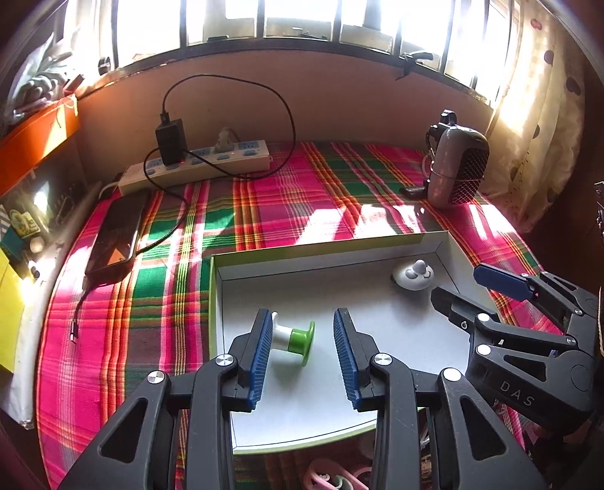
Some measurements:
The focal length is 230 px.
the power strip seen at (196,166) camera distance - 30.2 centimetres
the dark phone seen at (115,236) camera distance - 21.6 centimetres
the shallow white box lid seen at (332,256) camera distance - 20.7 centimetres
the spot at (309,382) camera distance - 15.0 centimetres
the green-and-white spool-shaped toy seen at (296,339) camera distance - 13.8 centimetres
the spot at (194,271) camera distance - 20.7 centimetres
